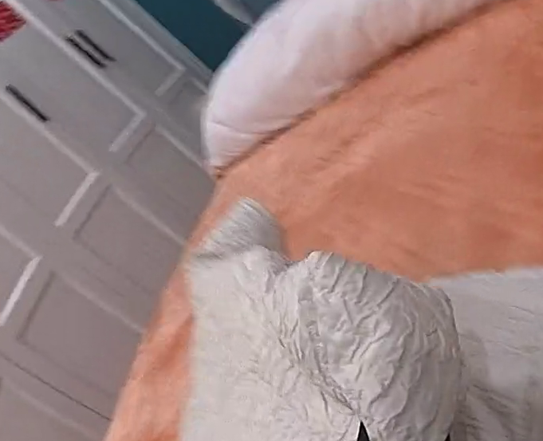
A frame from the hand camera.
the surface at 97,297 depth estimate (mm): 1521
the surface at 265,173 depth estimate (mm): 1032
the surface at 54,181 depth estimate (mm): 1582
